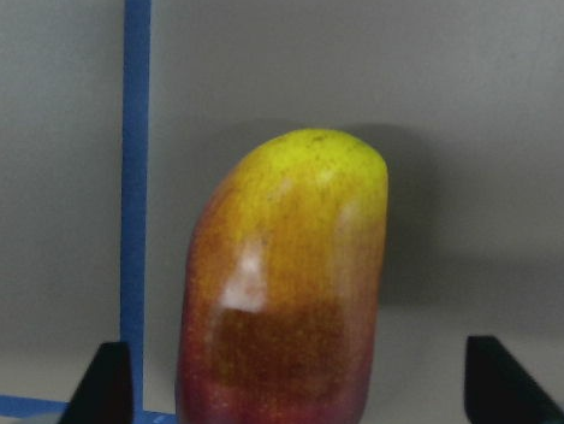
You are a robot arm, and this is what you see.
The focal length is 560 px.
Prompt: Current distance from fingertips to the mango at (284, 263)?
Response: 1.1 in

